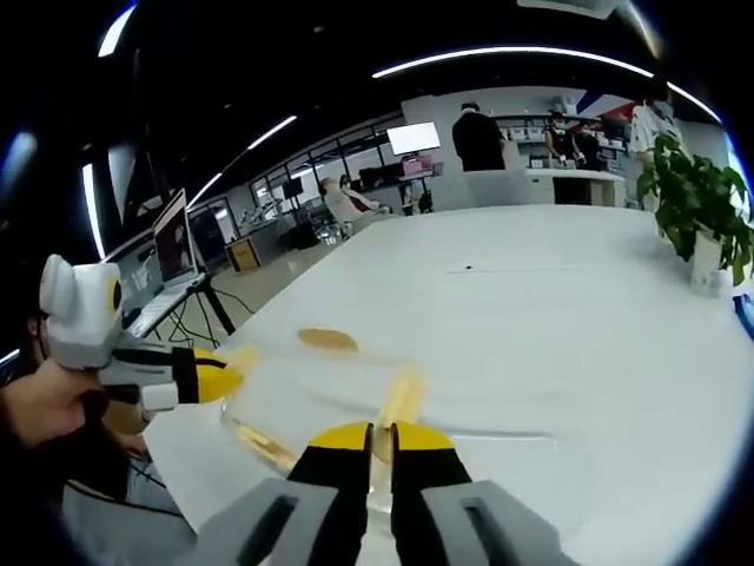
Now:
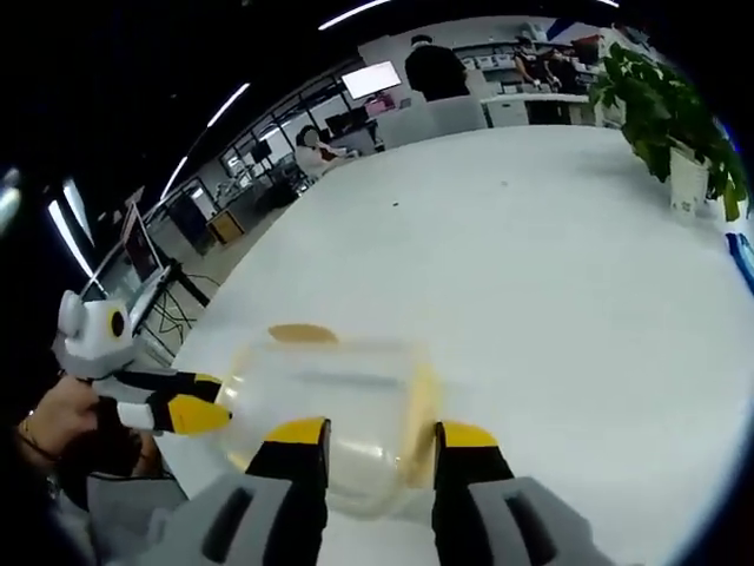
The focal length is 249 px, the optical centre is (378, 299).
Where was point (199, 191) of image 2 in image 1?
[224, 212]
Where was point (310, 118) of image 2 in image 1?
[344, 166]
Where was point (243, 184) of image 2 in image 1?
[267, 217]
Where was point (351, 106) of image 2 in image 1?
[385, 161]
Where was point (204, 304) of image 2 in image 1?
[226, 326]
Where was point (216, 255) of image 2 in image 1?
[226, 279]
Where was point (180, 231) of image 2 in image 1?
[198, 246]
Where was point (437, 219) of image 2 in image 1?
[515, 287]
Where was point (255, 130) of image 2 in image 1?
[289, 165]
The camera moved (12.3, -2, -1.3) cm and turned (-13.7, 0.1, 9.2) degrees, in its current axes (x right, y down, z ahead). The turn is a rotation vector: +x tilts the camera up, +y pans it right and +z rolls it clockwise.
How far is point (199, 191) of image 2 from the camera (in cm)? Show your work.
Same point in image 1: (224, 212)
Lens distortion: too large to triangulate
Estimated depth ≈ 387.3 cm
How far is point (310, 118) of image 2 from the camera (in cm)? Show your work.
Same point in image 1: (344, 166)
Lens distortion: too large to triangulate
Estimated depth ≈ 368.8 cm
